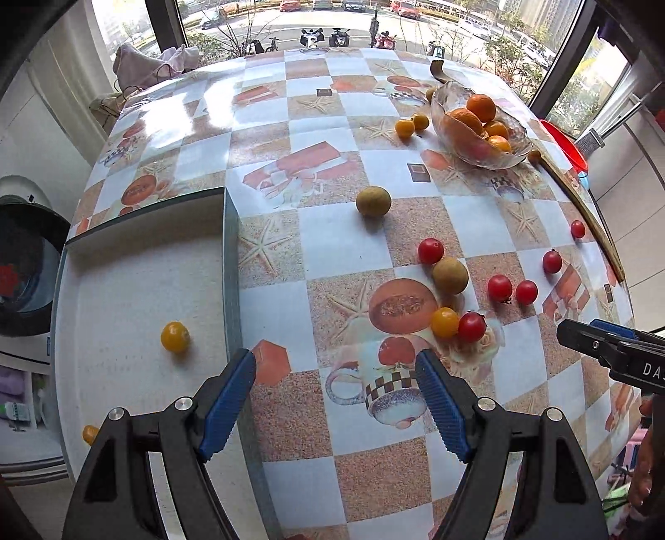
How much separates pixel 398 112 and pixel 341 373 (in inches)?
11.57

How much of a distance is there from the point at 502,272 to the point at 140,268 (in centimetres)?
32.2

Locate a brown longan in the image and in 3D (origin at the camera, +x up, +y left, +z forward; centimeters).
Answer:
(450, 275), at (0.6, -8.1, 16.7)

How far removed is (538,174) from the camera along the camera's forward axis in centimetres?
24.3

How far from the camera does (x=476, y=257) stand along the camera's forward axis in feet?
0.646

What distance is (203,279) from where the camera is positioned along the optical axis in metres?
0.180

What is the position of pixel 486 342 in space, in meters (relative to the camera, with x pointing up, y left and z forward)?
(-0.046, -0.119, 0.174)

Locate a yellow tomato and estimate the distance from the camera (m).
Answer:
(444, 322), 0.162 m

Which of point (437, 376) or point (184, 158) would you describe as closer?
point (437, 376)

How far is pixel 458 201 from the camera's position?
0.215m

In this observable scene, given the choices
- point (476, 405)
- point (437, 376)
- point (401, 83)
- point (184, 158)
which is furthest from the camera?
point (401, 83)

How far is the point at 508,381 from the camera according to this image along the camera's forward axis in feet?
0.535

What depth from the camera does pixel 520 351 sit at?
0.171m

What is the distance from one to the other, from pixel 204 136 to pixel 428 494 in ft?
1.357

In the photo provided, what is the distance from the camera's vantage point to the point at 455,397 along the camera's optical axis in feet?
0.249

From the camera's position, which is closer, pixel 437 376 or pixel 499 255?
pixel 437 376

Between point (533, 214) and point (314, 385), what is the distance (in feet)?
0.935

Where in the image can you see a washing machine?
(25, 274)

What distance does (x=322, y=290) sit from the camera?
0.184 meters

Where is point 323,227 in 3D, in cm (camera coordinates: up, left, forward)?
(4.5, 0.9, 20.0)
